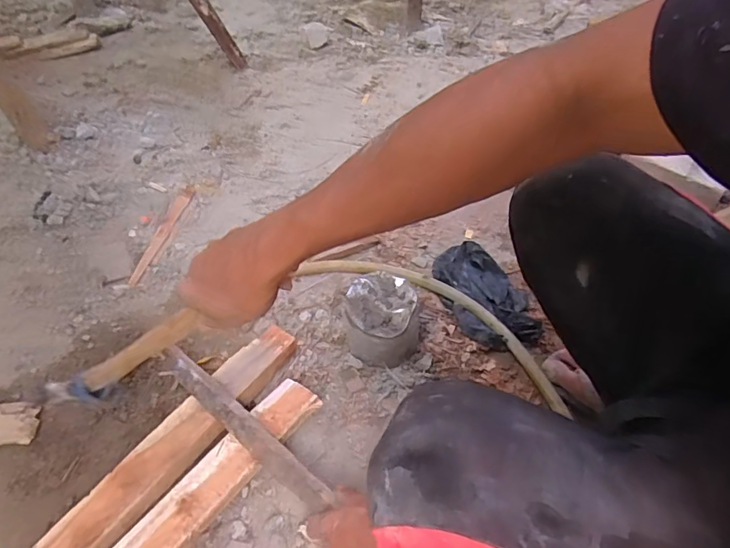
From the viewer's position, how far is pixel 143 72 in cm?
142.1

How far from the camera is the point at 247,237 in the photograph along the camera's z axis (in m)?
0.40

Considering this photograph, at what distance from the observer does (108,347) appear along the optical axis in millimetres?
795

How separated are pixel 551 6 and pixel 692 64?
1.60 meters

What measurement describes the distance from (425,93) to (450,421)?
1.15 metres

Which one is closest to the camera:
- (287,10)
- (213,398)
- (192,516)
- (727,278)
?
(727,278)

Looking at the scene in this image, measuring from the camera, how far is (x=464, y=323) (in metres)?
0.78

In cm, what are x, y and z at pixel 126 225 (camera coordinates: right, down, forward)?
(-46.7, -9.6, 98.6)

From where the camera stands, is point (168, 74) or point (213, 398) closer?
point (213, 398)

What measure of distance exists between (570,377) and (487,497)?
0.47 m

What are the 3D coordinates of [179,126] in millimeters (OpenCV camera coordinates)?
(-453, -363, 1221)

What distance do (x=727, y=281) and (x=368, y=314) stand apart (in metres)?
0.45

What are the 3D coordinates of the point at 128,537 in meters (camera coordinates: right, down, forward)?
(-0.270, 0.303, 0.578)

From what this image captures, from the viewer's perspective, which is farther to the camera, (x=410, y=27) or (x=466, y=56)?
(x=410, y=27)

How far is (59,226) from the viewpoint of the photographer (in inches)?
38.57

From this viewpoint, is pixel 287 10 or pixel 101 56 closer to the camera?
pixel 101 56

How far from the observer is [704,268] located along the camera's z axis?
0.37 m

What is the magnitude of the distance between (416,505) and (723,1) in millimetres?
294

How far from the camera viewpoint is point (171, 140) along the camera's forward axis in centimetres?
117.9

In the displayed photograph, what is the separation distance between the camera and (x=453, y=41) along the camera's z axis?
1394 millimetres

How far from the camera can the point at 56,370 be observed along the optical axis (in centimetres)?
77.2

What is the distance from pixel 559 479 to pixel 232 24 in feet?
5.59

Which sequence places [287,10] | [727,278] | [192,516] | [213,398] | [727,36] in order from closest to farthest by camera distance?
[727,36] → [727,278] → [192,516] → [213,398] → [287,10]
